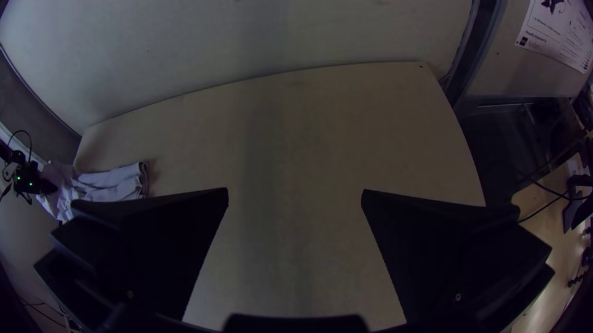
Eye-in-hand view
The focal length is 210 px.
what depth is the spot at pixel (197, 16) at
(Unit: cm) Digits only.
32.9
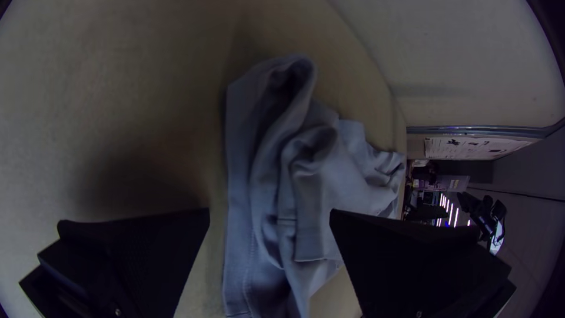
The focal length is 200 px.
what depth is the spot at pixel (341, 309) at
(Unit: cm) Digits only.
32.1
